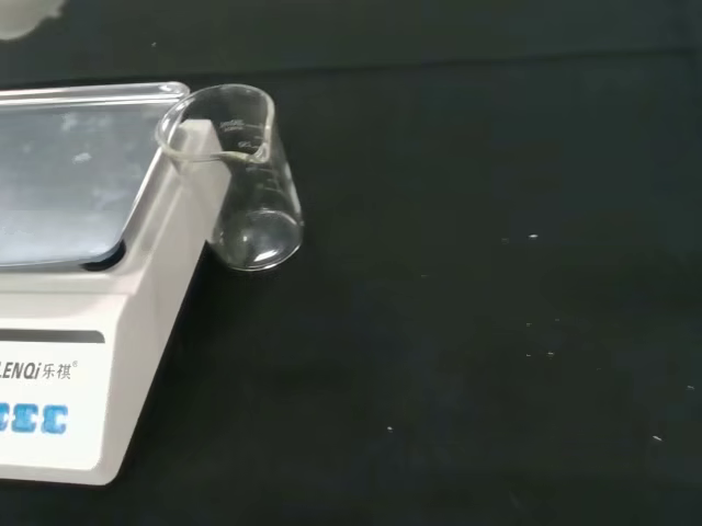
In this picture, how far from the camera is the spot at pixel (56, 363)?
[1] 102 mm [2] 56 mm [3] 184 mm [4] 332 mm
[4]
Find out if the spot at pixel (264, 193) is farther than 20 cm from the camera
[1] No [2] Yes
[2]
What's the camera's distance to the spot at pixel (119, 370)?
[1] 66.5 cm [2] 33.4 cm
[2]
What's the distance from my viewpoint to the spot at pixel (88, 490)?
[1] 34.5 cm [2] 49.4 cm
[1]
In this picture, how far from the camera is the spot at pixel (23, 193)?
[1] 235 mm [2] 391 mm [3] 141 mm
[2]
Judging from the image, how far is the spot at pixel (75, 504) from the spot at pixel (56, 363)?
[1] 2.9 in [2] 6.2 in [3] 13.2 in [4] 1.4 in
[1]
